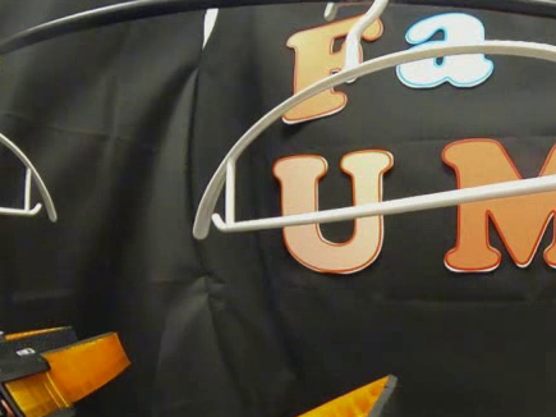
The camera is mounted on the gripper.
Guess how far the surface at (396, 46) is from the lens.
96.1 centimetres
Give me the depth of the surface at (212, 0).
29.7 centimetres
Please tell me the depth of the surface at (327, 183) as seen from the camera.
102.6 centimetres
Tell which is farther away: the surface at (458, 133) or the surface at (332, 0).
the surface at (458, 133)
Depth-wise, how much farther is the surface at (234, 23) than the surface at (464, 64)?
27.2 centimetres
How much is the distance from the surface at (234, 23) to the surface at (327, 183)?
62.4 centimetres
